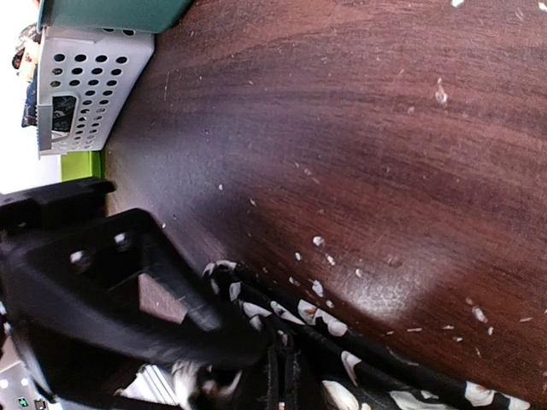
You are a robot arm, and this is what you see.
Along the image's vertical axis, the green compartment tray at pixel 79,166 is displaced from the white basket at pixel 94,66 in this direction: down.
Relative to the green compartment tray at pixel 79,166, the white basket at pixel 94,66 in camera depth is closer.
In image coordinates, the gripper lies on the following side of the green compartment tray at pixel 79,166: right.
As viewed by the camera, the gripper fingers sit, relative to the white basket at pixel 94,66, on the right.
